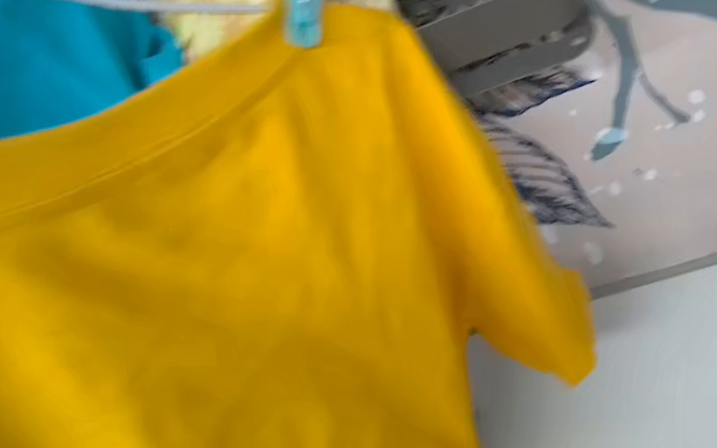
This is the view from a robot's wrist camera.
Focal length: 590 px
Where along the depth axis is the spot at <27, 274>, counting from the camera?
About 233 mm.
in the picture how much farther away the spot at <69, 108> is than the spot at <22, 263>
About 124 mm.
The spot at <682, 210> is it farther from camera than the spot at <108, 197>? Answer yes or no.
Yes.
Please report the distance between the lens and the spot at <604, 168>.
About 559 mm.
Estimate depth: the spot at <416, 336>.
About 334 mm.
